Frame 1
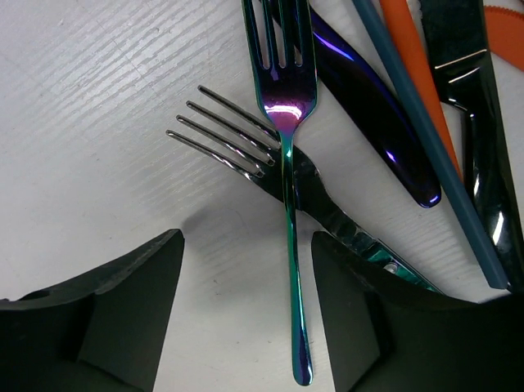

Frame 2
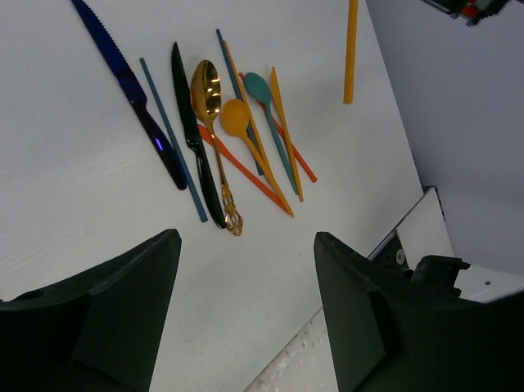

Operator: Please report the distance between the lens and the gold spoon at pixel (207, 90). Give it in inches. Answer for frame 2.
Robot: Maybe 13.6 inches.
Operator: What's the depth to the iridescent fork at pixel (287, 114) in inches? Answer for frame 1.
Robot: I'd say 4.8 inches.
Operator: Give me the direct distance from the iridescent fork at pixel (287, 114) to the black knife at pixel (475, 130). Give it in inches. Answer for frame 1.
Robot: Best guess: 2.8 inches.
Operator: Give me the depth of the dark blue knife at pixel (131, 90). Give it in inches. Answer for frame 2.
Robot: Roughly 12.6 inches.
